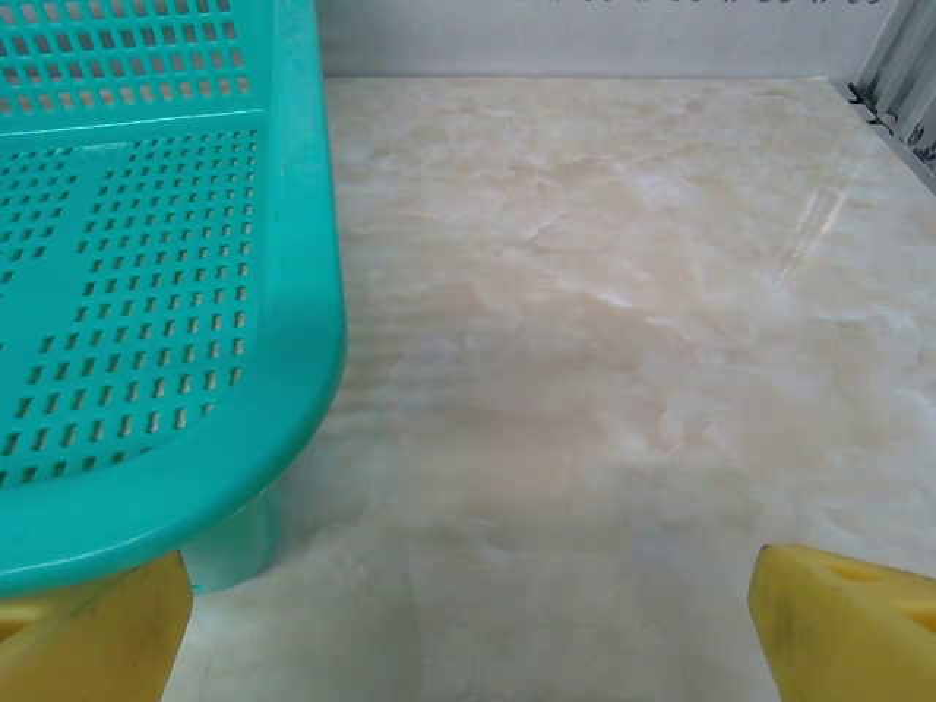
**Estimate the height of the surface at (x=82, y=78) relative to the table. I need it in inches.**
1.4 inches

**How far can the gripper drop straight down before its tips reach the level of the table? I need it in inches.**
2.9 inches

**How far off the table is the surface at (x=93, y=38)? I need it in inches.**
2.1 inches

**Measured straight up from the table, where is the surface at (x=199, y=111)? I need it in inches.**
0.6 inches

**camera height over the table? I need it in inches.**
6.6 inches

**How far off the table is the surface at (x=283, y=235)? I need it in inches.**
3.6 inches

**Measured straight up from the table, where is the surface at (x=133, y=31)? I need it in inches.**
2.2 inches

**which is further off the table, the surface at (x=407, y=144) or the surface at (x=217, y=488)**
the surface at (x=217, y=488)

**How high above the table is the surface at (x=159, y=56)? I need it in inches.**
1.7 inches

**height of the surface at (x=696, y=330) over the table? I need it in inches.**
0.0 inches

